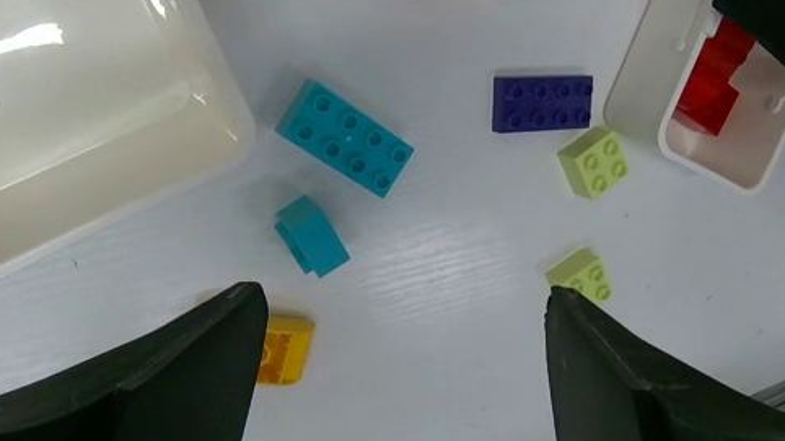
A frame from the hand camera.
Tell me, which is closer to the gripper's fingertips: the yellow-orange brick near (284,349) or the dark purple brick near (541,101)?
the yellow-orange brick
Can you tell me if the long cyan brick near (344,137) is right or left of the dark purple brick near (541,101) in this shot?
left
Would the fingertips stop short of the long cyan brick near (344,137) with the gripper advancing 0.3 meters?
nope
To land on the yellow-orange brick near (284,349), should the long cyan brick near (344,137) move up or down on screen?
down
